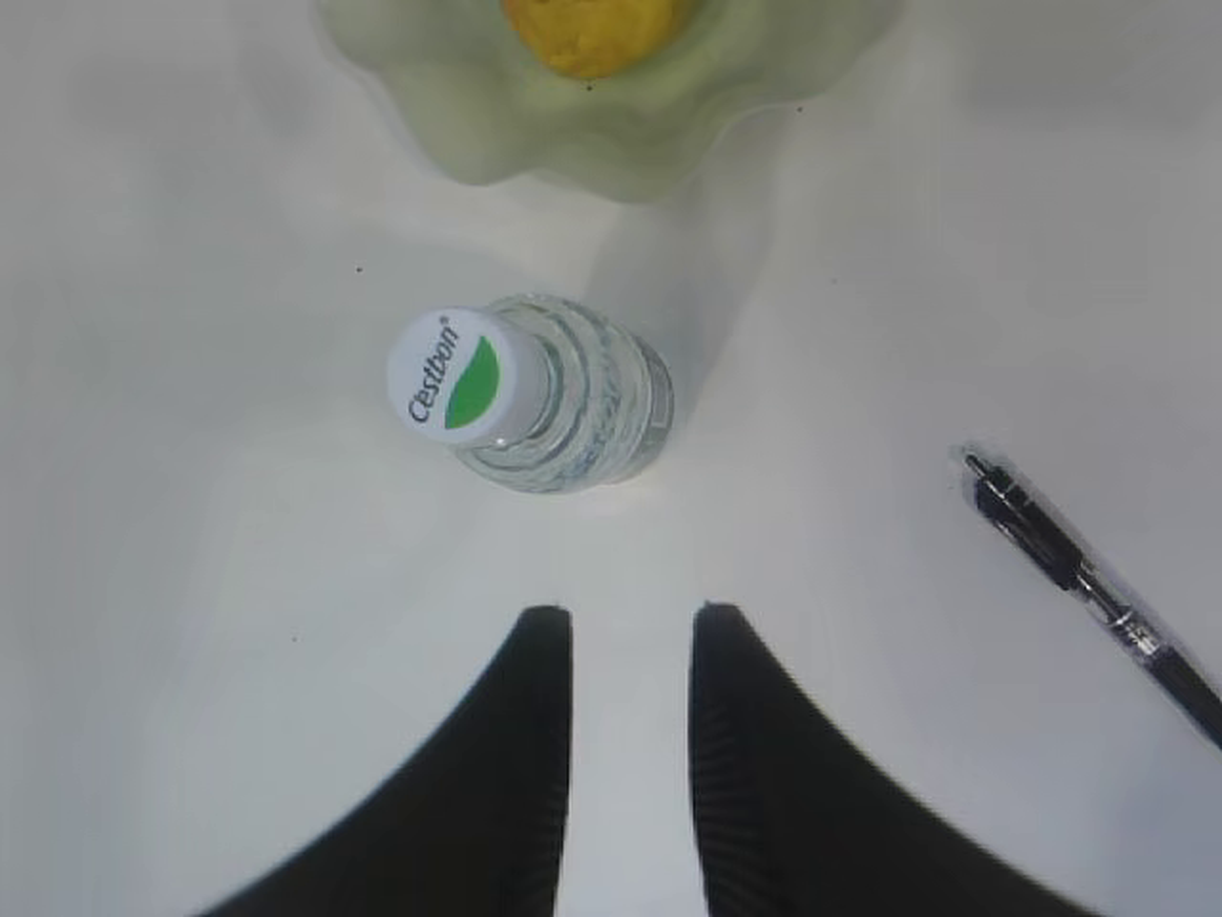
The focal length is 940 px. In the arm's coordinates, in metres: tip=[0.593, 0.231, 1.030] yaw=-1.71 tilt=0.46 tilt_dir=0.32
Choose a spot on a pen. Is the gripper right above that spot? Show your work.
Pen: pixel (1003, 501)
Going straight down, the gripper lands at: (758, 533)
Error right in the image ≈ 0.089 m
Error up in the image ≈ 0.014 m
Image right, in the arm's axes = (cos(yaw), sin(yaw)) = (cos(-1.71), sin(-1.71)) = (-0.139, -0.990)
Image up, in the arm's axes = (-sin(yaw), cos(yaw)) = (0.990, -0.139)
Move = error right × image right + error up × image up = 0.089 × (-0.139, -0.990) + 0.014 × (0.990, -0.139) = (0.001, -0.090) m
New position = tip + move = (0.593, 0.231) + (0.001, -0.090) = (0.594, 0.141) m
Distance to move = √(0.001² + (-0.090)²) = 0.090 m
Lined up (within 0.02 m)? 0.090 ≥ 0.02, so no
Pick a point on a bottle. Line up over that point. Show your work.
Bottle: pixel (545, 396)
Going straight down, the gripper lands at: (758, 533)
Error right in the image ≈ -0.039 m
Error up in the image ≈ 0.043 m
Image right, in the arm's axes = (cos(yaw), sin(yaw)) = (cos(-1.71), sin(-1.71)) = (-0.139, -0.990)
Image up, in the arm's axes = (-sin(yaw), cos(yaw)) = (0.990, -0.139)
Move = error right × image right + error up × image up = -0.039 × (-0.139, -0.990) + 0.043 × (0.990, -0.139) = (0.048, 0.033) m
New position = tip + move = (0.593, 0.231) + (0.048, 0.033) = (0.641, 0.264) m
Distance to move = √(0.048² + 0.033²) = 0.058 m
Lined up to begin with (within 0.02 m)? 0.058 ≥ 0.02, so no
